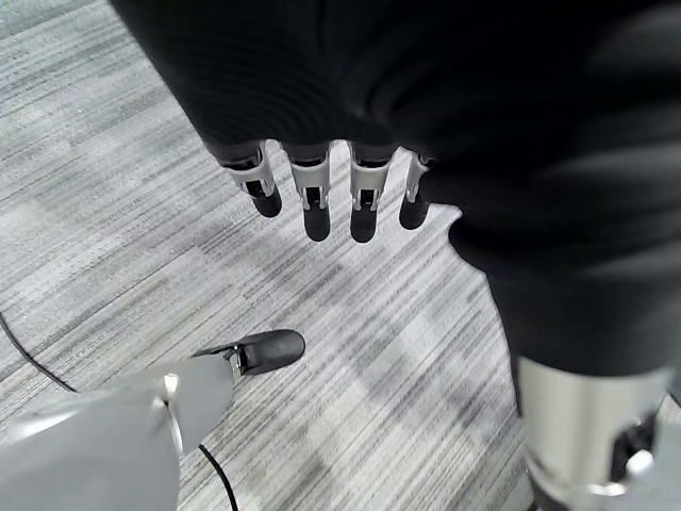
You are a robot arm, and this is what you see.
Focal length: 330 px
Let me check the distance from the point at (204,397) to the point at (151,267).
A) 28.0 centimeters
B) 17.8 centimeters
A) 28.0 centimeters
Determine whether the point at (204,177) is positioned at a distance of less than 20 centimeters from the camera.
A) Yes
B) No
B) No
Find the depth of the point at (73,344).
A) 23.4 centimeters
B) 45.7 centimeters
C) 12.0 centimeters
B) 45.7 centimeters
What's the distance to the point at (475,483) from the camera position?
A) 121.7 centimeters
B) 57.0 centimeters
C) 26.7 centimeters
B) 57.0 centimeters
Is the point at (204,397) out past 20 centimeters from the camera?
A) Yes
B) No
A) Yes
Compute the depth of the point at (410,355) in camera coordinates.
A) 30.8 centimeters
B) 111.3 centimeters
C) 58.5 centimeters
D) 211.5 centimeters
C) 58.5 centimeters
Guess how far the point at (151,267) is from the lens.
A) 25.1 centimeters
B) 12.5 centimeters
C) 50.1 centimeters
C) 50.1 centimeters
